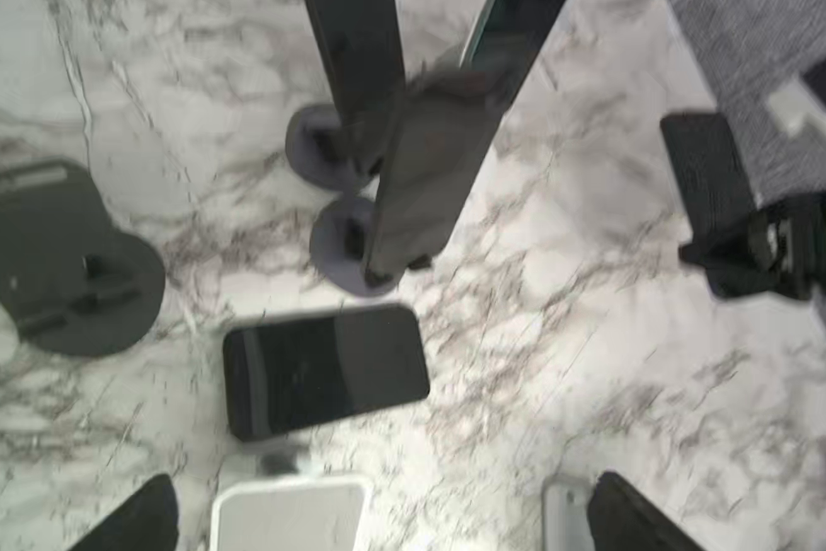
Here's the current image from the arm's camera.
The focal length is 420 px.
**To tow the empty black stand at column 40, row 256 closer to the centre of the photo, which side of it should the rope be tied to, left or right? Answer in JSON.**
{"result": "right"}

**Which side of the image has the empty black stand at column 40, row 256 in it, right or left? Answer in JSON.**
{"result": "left"}

